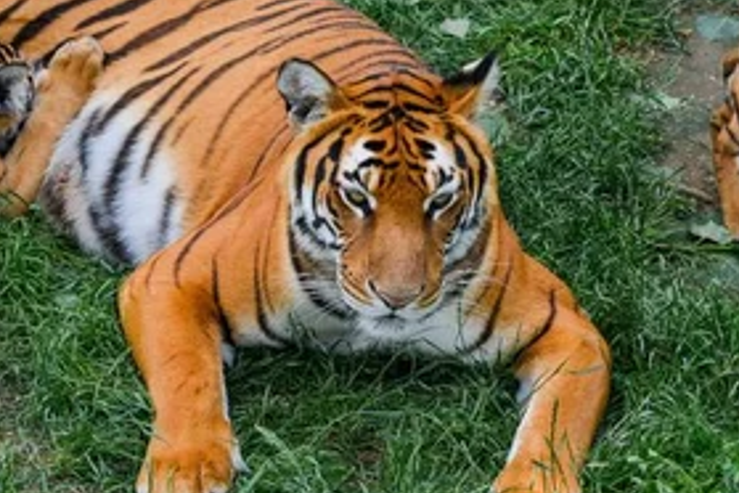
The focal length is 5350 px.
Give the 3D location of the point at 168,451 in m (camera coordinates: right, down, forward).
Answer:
(-0.43, 0.44, 11.48)

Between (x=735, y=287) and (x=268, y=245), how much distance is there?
1598 mm

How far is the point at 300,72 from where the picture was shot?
1206cm

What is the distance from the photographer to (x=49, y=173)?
13.8 metres

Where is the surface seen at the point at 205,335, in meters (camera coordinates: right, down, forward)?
(-0.37, 0.20, 12.09)

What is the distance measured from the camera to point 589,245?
521 inches

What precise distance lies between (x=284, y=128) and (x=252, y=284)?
0.94m

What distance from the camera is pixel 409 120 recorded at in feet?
39.2

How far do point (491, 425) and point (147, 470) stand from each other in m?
0.89

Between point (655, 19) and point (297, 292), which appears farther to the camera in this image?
point (655, 19)

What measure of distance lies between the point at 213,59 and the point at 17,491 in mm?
2612

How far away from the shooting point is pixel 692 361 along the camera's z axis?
40.5 ft

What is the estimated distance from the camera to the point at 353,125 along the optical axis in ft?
39.4

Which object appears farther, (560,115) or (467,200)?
(560,115)

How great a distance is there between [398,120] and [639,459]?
946 millimetres

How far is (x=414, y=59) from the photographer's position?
13.5 m

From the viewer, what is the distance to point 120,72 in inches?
553

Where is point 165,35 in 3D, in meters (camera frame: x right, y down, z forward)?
(-0.54, -0.56, 14.15)

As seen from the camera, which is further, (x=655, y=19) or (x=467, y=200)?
(x=655, y=19)

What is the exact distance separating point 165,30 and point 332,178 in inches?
94.7

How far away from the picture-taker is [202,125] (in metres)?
13.5
